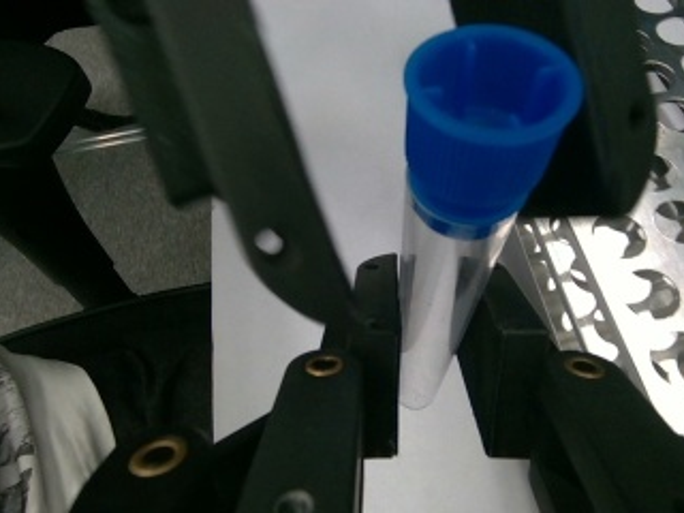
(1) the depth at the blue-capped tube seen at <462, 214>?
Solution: ~5 centimeters.
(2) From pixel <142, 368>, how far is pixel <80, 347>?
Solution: ~12 centimeters.
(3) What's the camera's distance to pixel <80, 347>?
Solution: ~45 centimeters.
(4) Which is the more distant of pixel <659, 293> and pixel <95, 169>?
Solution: Pixel <95, 169>.
